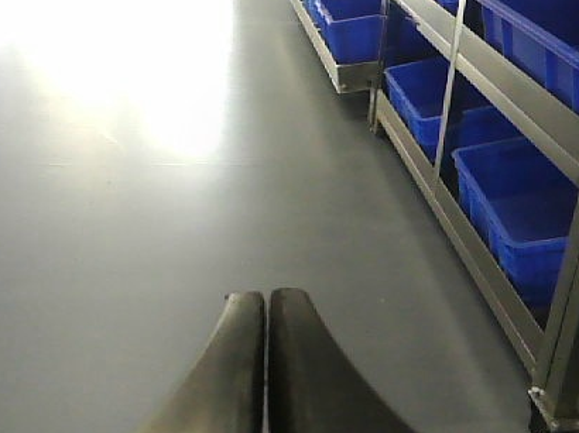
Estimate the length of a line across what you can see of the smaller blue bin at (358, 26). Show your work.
Actual size ≈ 21.2 cm
Edges: (323, 32), (383, 23)
Apparent size = sqrt((383 - 323)^2 + (32 - 23)^2) = 61 px
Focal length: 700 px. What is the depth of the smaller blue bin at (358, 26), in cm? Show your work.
Depth = focal length * actual size / apparent size = 700 * 21.2 / 61 = 243.3 cm
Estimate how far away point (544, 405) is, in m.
1.243
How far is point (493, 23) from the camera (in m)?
1.457
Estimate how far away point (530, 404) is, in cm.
138.9
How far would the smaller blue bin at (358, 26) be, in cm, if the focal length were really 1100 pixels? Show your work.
Depth = focal length * actual size / apparent size = 1100 * 21.2 / 61 = 382.3 cm
